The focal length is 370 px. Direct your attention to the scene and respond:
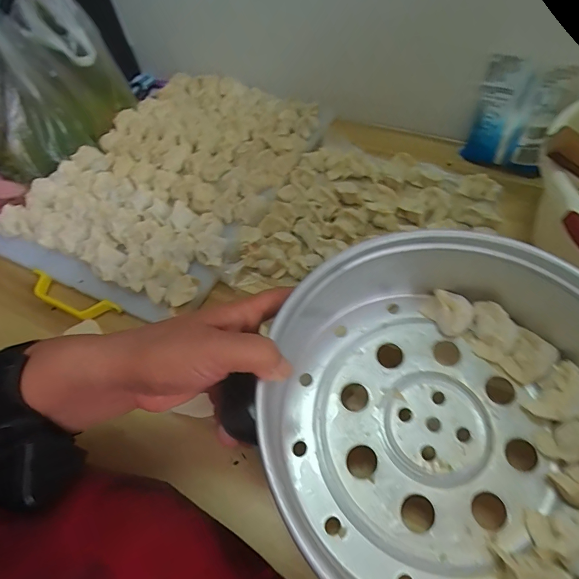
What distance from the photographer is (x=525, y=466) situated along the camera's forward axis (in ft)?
0.90

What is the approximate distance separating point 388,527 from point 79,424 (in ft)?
0.73

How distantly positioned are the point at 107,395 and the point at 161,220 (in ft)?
0.92

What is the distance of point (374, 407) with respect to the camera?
1.000 ft

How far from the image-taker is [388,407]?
305 mm

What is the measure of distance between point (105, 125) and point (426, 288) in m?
0.51

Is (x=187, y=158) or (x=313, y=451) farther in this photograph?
(x=187, y=158)

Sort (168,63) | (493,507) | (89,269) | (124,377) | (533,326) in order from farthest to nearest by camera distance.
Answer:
(168,63) > (89,269) > (533,326) > (493,507) > (124,377)

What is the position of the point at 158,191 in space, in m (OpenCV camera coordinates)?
(-0.173, -0.129, 0.497)

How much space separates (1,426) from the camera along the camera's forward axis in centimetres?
23.4

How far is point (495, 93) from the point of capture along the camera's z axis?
47.1 cm

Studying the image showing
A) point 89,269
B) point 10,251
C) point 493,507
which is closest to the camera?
point 493,507

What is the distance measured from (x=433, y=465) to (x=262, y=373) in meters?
0.16

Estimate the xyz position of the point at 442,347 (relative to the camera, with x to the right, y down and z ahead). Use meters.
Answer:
(0.137, 0.052, 0.330)

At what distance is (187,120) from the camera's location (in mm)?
582

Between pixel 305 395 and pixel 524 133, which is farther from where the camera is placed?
pixel 524 133

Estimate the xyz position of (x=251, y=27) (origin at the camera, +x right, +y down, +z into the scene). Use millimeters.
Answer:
(-86, -590, 847)

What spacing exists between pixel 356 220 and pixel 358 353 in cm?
18.9

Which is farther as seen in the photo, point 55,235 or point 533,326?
point 55,235

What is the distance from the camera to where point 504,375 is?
12.36 inches

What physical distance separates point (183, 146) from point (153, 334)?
40.2 cm

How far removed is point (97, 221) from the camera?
46.1 cm

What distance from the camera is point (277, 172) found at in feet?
1.68
